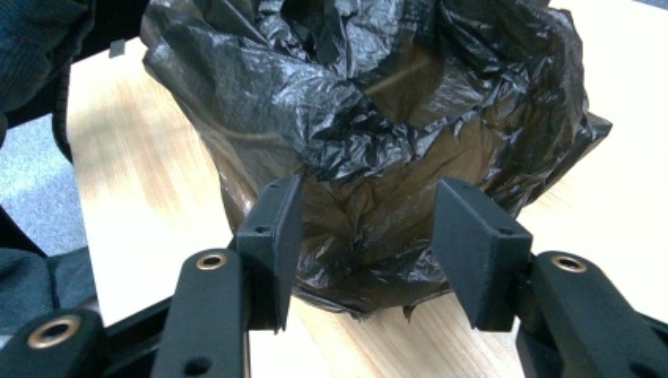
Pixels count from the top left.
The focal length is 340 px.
[request] Which has the larger distance to the camera, point (x=166, y=337) or point (x=626, y=189)?
[reply] Point (x=626, y=189)
[request] Now find how far point (x=166, y=337) is from point (x=100, y=227).
[reply] 296 mm
[request] Between point (x=24, y=197) and point (x=640, y=147), which is at greater depth?
[reply] Point (x=24, y=197)
[request] Depth reading at point (x=100, y=227)?
[reply] 289 mm
[request] distance from camera to point (x=643, y=214)?
[reply] 227 mm
[request] How far away does point (x=38, y=218) sit from the point where this was shot?
[reply] 1175 mm
[request] Measure how far point (x=626, y=189) and point (x=38, y=218) are from each other.
[reply] 1546 mm
